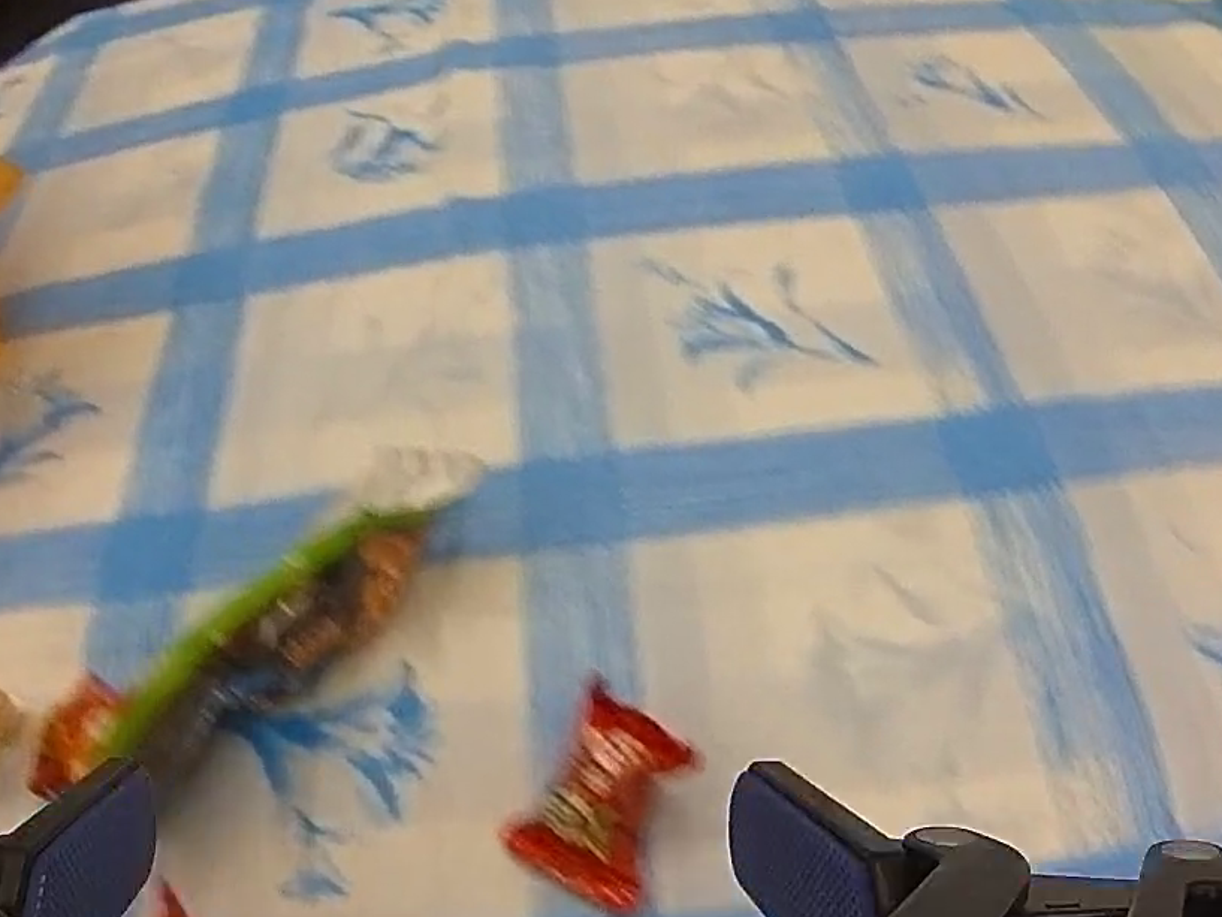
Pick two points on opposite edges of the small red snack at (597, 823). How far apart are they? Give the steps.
Real size ≈ 3.7 cm
Opposite edges: (562, 885), (655, 723)
Size in the image = √((655 − 562)² + (885 − 723)²) = 187 px
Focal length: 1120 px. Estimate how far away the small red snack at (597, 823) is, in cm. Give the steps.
Distance from the camera = focal length × real size / size in the image = 1120 × 3.7 / 187 = 22.2 cm
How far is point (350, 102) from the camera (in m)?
0.426
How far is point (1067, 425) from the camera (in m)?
0.258
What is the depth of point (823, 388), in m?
0.283
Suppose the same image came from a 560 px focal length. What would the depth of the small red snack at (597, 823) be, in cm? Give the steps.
Distance from the camera = focal length × real size / size in the image = 560 × 3.7 / 187 = 11.1 cm
